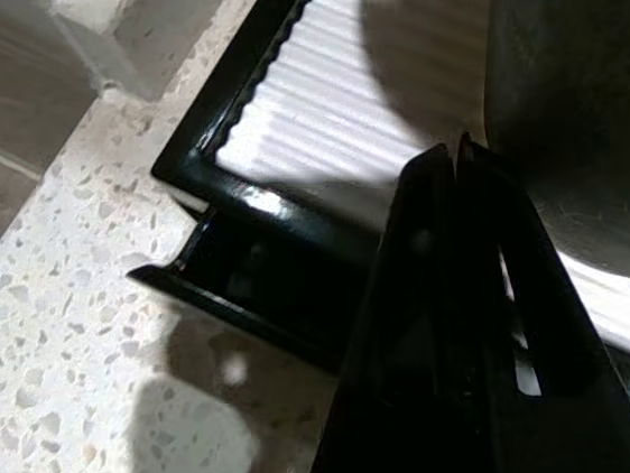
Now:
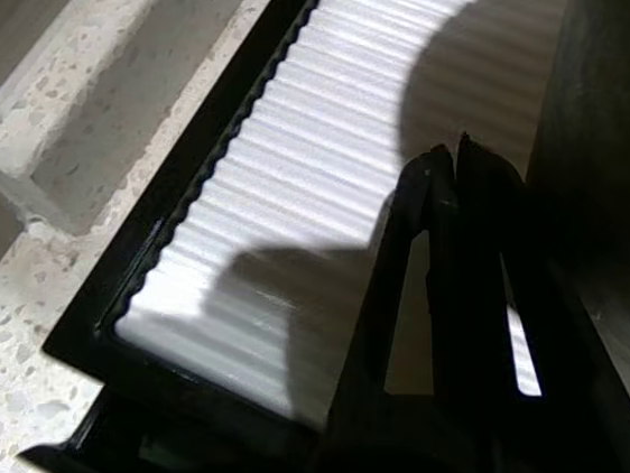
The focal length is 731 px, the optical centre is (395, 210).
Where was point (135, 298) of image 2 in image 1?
[233, 130]
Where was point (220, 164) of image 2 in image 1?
[307, 8]
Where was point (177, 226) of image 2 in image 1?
[269, 67]
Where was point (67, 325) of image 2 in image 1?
[172, 151]
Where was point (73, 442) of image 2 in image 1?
[176, 262]
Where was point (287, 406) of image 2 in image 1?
[378, 220]
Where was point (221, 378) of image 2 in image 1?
[318, 201]
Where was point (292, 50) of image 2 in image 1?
out of view
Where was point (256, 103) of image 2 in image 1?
out of view
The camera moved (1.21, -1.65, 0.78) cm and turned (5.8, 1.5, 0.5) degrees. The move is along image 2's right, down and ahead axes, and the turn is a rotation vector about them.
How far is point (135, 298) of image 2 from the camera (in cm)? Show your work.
Same point in image 1: (233, 130)
Lens distortion: small
With the camera's turn undone = (233, 130) rotated by (-5.8, -1.5, -0.5) degrees = (213, 206)
Disparity in y = 206 - 298 = -92 px
Pixels from centre = 206 - 210 = -4 px
Depth = (focal length * move down - pixels from centre * move ahead) / disparity = (731 * (-1.65) - (-4) * 0.78) / (-92) = (-1206.15 - (-3.12)) / (-92) = -1203.03 / (-92) = 13.1 cm
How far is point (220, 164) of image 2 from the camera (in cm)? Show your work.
Same point in image 1: (307, 8)
Lens distortion: small
With the camera's turn undone = (307, 8) rotated by (-5.8, -1.5, -0.5) degrees = (288, 86)
Disparity in y = 86 - 164 = -78 px
Pixels from centre = 86 - 210 = -124 px
Depth = (focal length * move down - pixels from centre * move ahead) / disparity = (731 * (-1.65) - (-124) * 0.78) / (-78) = (-1206.15 - (-96.72)) / (-78) = -1109.43 / (-78) = 14.2 cm
